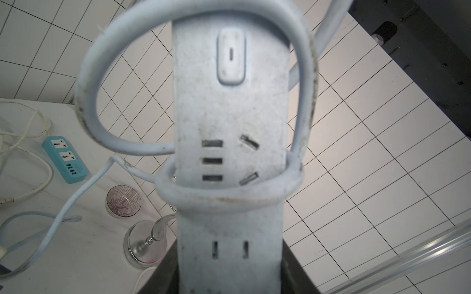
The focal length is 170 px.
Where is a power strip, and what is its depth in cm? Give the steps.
Location: (61, 152)
Edge pixels: (51, 136), (80, 181)
Apparent size = √((80 − 51)² + (181 − 136)²) = 54 px
Physical size ≈ 16.6 cm
Distance = focal length × physical size ÷ apparent size = 170 × 16.6 ÷ 54 = 52.3 cm
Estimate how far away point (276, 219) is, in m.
0.07
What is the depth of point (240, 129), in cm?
6.5
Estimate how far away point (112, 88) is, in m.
0.70
